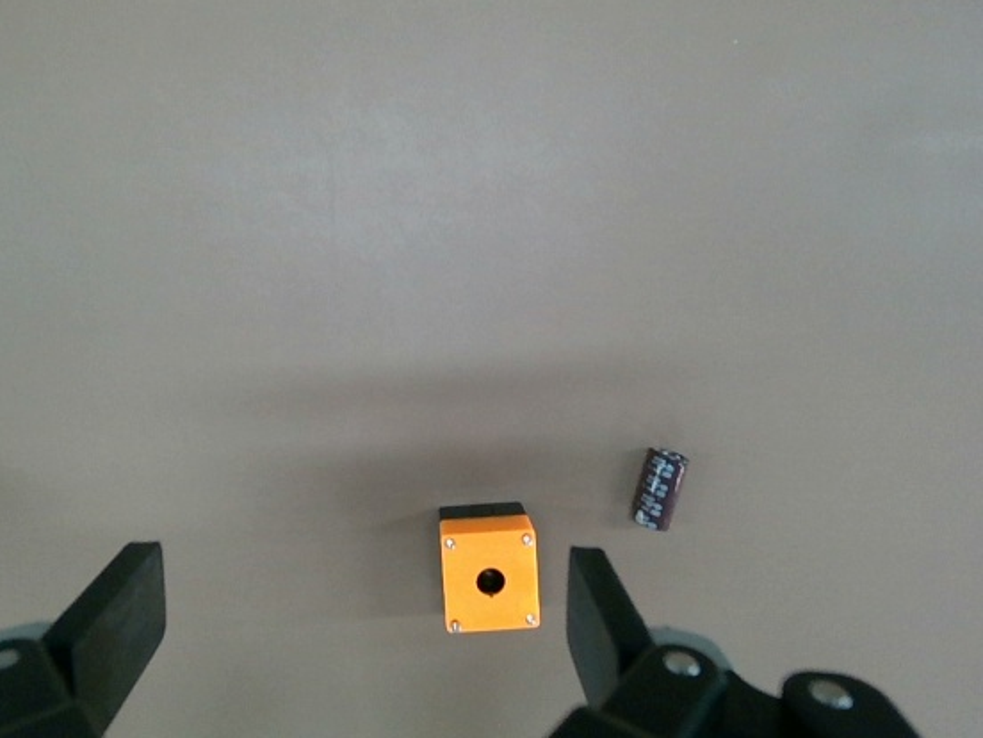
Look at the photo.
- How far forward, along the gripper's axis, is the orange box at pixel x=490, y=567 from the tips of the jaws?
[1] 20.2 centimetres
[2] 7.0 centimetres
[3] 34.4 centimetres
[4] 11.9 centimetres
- [3] 34.4 centimetres
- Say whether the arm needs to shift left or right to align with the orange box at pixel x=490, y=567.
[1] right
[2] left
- [1] right
